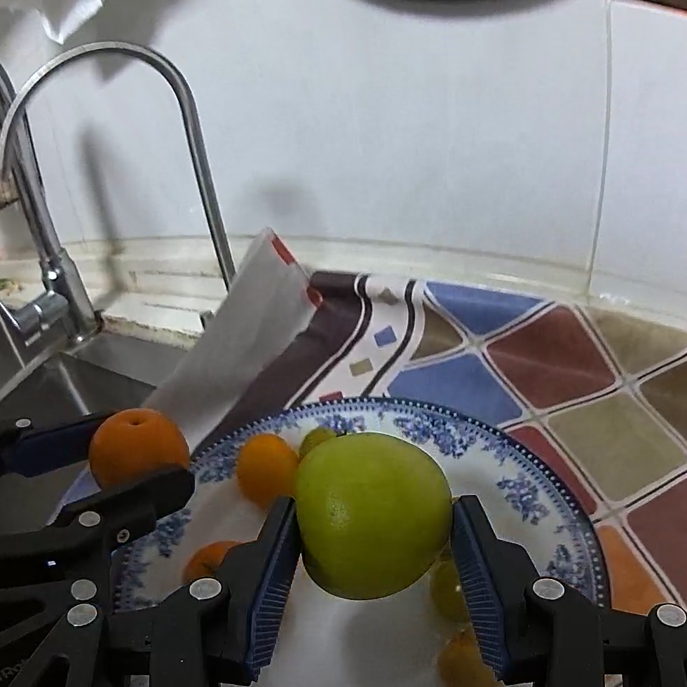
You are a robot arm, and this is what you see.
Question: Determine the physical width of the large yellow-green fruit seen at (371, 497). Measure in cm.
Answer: 3.9cm

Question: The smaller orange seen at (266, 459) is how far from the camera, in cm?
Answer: 19.8cm

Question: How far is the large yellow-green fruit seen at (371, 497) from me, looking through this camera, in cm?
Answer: 10.1cm

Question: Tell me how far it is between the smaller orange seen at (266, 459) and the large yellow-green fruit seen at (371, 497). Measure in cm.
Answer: 11.0cm

